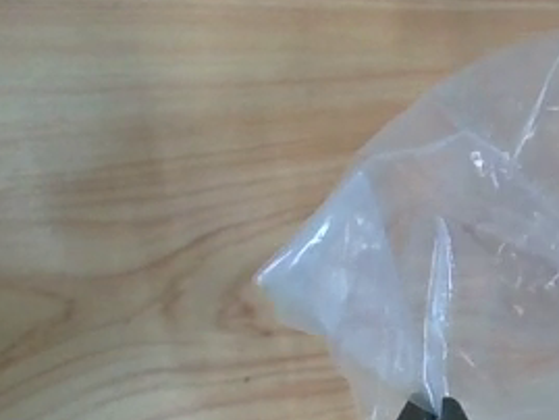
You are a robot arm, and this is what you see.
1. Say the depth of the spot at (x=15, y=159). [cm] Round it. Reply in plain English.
In camera coordinates, the spot at (x=15, y=159) has a depth of 15 cm.
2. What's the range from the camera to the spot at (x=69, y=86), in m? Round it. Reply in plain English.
Along the camera's viewing axis, the spot at (x=69, y=86) is 0.15 m out.
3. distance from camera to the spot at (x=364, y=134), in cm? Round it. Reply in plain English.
The range from the camera to the spot at (x=364, y=134) is 19 cm.
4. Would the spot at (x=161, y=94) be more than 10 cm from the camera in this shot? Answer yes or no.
Yes
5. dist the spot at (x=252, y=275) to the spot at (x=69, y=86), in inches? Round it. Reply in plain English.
Measured in 3D, the distance from the spot at (x=252, y=275) to the spot at (x=69, y=86) is 2 in.
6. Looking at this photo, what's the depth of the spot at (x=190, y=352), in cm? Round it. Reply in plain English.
Measured from the camera, the spot at (x=190, y=352) is 17 cm away.
